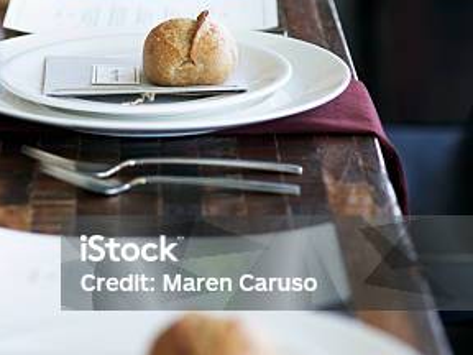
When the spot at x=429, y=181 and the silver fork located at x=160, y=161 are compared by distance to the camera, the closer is the silver fork located at x=160, y=161.
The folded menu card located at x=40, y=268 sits 4.8 feet from the camera.
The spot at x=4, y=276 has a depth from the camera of 4.7 feet.
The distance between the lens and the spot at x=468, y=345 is 6.5 feet.
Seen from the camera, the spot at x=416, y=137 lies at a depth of 8.2 feet.
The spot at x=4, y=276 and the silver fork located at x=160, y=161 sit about 0.6 feet from each other.
